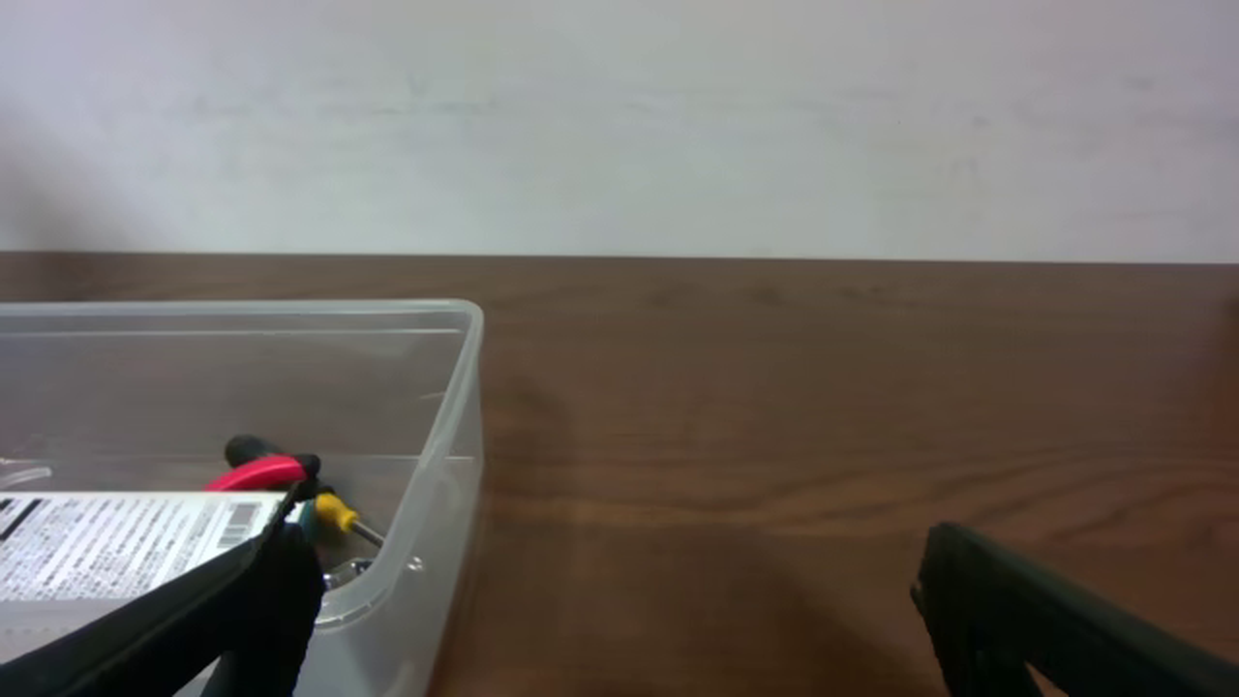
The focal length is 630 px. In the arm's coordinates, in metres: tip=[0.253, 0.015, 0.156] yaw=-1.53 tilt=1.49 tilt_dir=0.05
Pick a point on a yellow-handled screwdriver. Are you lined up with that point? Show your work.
Yellow-handled screwdriver: pixel (333, 512)
Going straight down, the gripper lands: below the picture
Gap right in the picture ≈ -0.148 m
Gap up in the picture ≈ 0.167 m
Picture right, in the arm's axes = (cos(yaw), sin(yaw)) = (cos(-1.53), sin(-1.53)) = (0.041, -0.999)
Picture up, in the arm's axes = (-sin(yaw), cos(yaw)) = (0.999, 0.041)
Move = gap right × picture right + gap up × picture up = -0.148 × (0.041, -0.999) + 0.167 × (0.999, 0.041) = (0.161, 0.155) m
Goal = tip + move = (0.253, 0.015) + (0.161, 0.155) = (0.414, 0.170) m
Distance to move = √(0.161² + 0.155²) = 0.223 m
Lined up (within 0.02 m)? 0.223 ≥ 0.02, so no
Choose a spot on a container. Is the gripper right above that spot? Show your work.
Container: pixel (136, 378)
Going straight down, the gripper lands: below the picture
Gap right in the picture ≈ -0.277 m
Gap up in the picture ≈ 0.228 m
Picture right, in the arm's axes = (cos(yaw), sin(yaw)) = (cos(-1.53), sin(-1.53)) = (0.041, -0.999)
Picture up, in the arm's axes = (-sin(yaw), cos(yaw)) = (0.999, 0.041)
Move = gap right × picture right + gap up × picture up = -0.277 × (0.041, -0.999) + 0.228 × (0.999, 0.041) = (0.216, 0.286) m
Goal = tip + move = (0.253, 0.015) + (0.216, 0.286) = (0.469, 0.301) m
Distance to move = √(0.216² + 0.286²) = 0.358 m
Lined up (within 0.02 m)? 0.358 ≥ 0.02, so no
